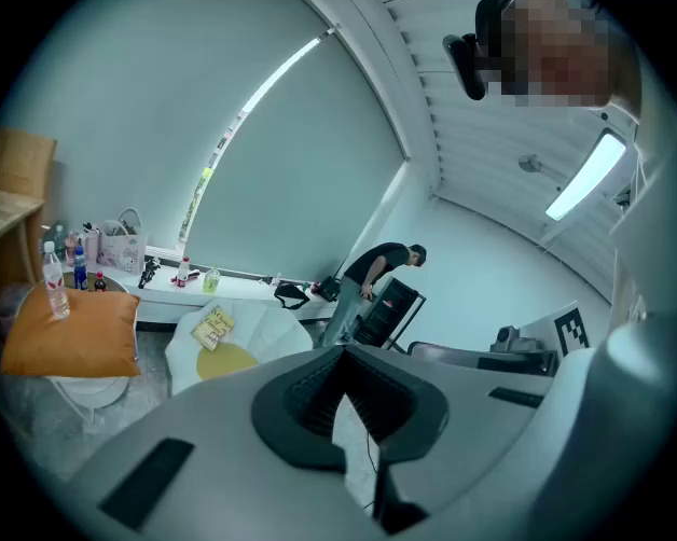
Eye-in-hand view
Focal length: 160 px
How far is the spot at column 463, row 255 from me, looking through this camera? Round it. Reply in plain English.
7 feet from the camera.
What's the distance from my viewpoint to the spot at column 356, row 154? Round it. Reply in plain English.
It's about 4 feet away.
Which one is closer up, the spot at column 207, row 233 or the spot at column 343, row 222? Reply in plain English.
The spot at column 207, row 233, by the look of it.
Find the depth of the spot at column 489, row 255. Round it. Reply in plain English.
That's 7 feet.
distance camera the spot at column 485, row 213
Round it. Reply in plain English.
Around 7 feet.
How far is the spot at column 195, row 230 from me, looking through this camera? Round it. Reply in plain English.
3 feet or so.
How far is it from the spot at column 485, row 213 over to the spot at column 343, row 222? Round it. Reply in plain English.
Estimated: 8 feet.
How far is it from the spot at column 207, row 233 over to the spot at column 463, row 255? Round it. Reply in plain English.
10 feet
